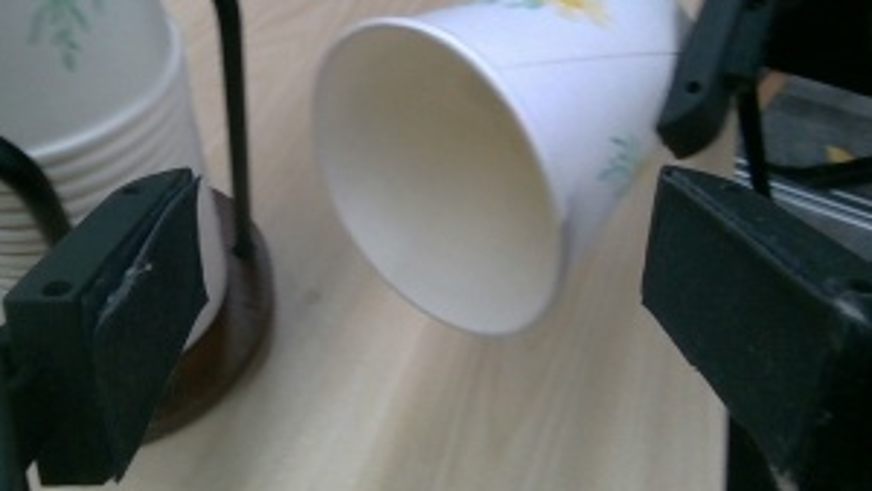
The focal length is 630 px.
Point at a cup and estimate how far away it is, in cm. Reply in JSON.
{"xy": [472, 213], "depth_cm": 15.8}
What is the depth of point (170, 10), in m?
0.366
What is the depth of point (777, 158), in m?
1.414
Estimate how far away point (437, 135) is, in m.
0.158
